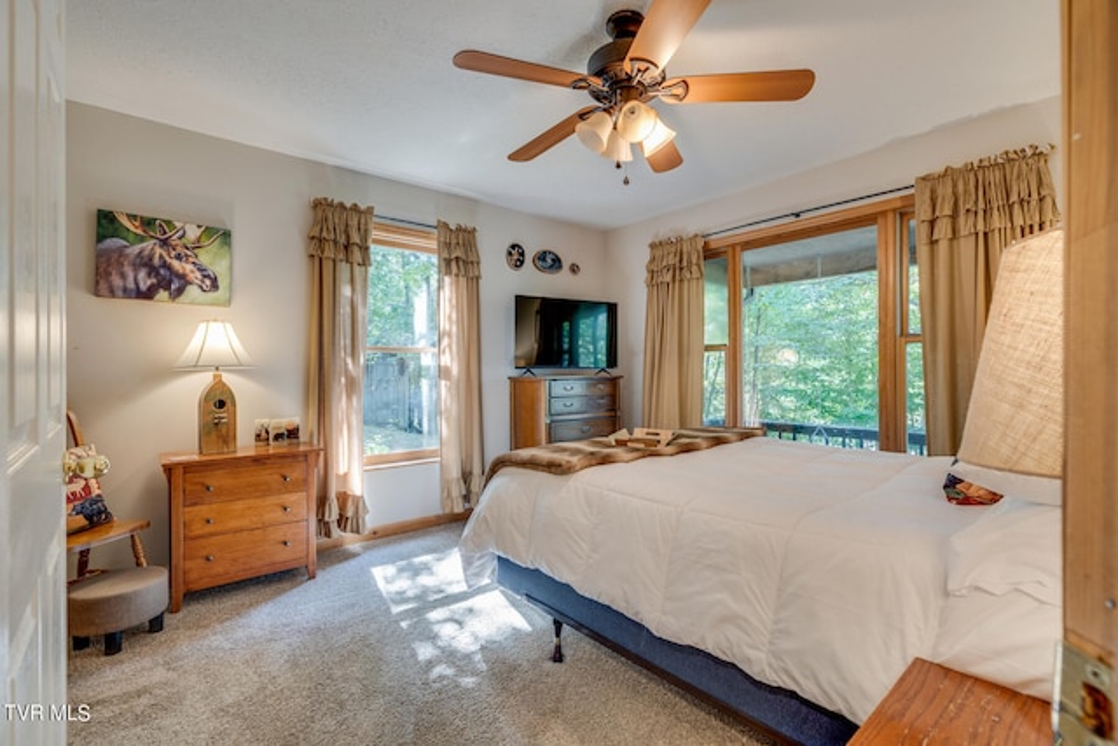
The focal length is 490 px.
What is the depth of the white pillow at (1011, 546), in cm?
98.5
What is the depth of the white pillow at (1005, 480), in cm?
57.8
